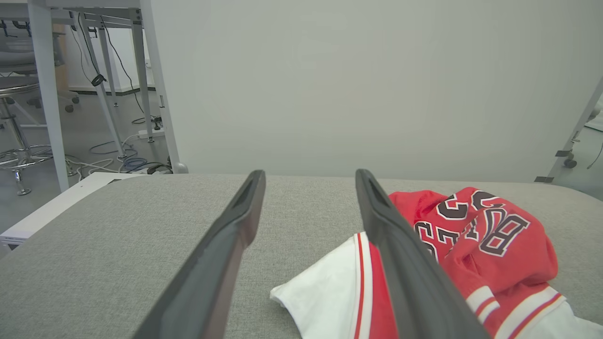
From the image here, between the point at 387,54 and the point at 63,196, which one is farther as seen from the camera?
the point at 63,196

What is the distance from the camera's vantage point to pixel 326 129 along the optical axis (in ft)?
2.157

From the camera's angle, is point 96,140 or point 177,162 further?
point 96,140

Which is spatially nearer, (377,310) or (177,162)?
(377,310)

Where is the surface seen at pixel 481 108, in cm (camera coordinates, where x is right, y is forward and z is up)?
(48.7, 60.8, 14.3)

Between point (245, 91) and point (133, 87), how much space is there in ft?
8.931

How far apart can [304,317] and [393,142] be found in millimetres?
562

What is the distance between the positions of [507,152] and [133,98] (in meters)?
3.178

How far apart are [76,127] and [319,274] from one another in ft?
7.471

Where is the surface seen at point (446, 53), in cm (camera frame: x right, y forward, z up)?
(35.5, 55.3, 26.3)

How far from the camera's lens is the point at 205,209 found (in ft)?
1.154

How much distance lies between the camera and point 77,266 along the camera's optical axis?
0.252 metres

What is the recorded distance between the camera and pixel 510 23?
515 mm

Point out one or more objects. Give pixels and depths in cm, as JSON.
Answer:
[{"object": "floor", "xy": [85, 130], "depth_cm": 163.5}]

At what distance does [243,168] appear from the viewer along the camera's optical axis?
0.731m

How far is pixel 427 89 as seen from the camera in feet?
1.948

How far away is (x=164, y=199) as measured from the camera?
37.3 centimetres

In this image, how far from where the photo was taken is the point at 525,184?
51.2cm
